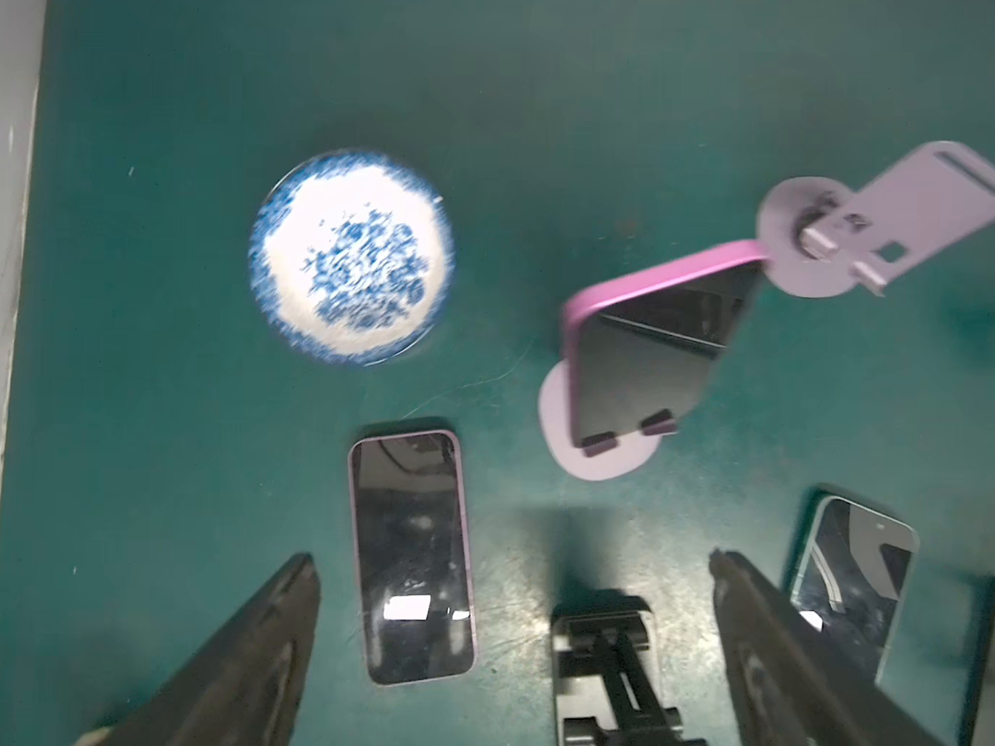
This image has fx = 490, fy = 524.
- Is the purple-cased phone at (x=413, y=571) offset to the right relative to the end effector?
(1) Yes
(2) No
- (2) No
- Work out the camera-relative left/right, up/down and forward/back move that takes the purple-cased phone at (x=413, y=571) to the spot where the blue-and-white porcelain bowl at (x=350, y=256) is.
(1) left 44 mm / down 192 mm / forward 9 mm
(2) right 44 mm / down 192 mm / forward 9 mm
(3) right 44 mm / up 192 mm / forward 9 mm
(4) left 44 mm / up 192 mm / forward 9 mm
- (4) left 44 mm / up 192 mm / forward 9 mm
